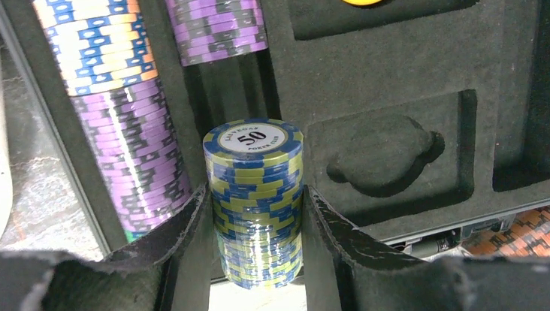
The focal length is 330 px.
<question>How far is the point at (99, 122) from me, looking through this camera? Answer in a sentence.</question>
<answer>From where the picture was taken, the point at (99, 122) is about 132 mm away.</answer>
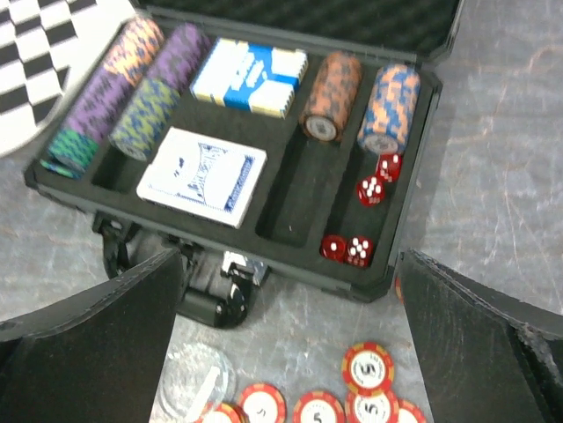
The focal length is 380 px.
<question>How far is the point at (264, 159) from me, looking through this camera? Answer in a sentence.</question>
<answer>From where the picture was taken, the point at (264, 159) is about 310 mm away.</answer>
